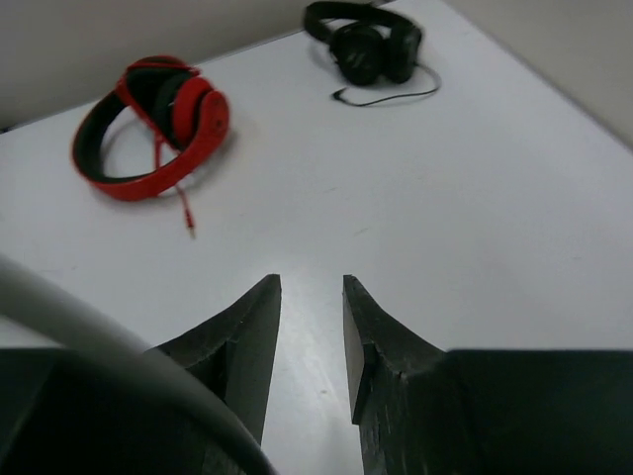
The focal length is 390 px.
My fingers vs the blurred grey curve at x=89, y=327: how far apart, left to right?
A. left: 219 mm
B. right: 219 mm
Answer:
A. left: 219 mm
How far forward of the tool tip is the blurred grey curve at x=89, y=327, along the tool axis?
A. 24 mm
B. 45 mm
C. 160 mm
D. 85 mm
Answer:
D. 85 mm
